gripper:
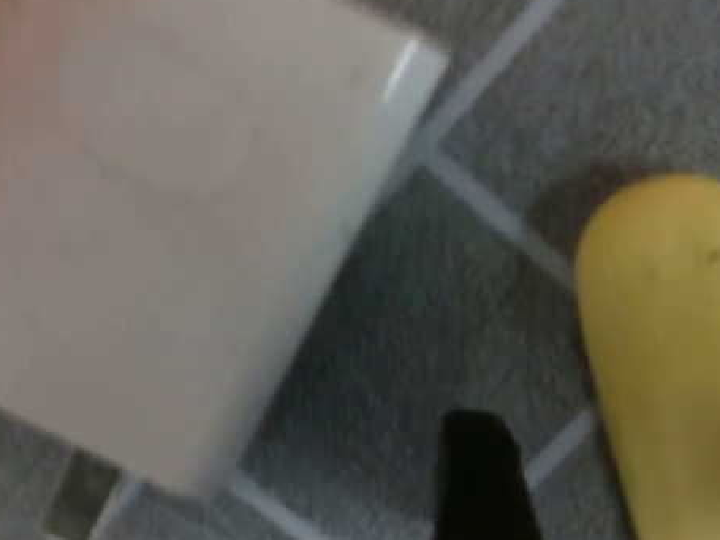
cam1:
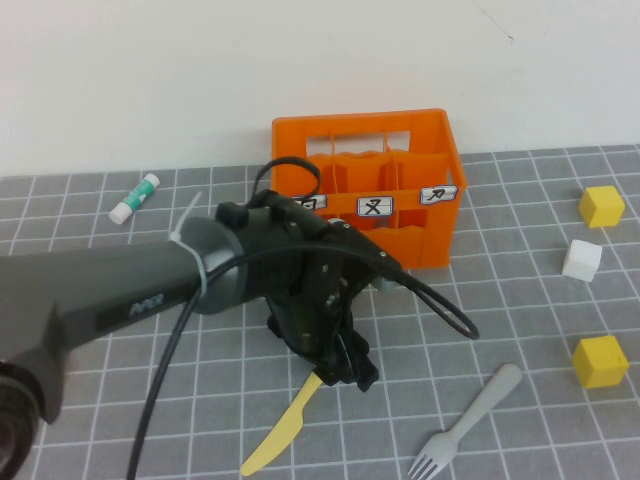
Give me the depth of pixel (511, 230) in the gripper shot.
13.6 cm

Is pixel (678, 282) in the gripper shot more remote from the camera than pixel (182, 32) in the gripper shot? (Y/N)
Y

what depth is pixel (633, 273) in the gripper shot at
12.0 cm

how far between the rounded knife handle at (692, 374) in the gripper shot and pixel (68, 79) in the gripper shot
8.1 cm

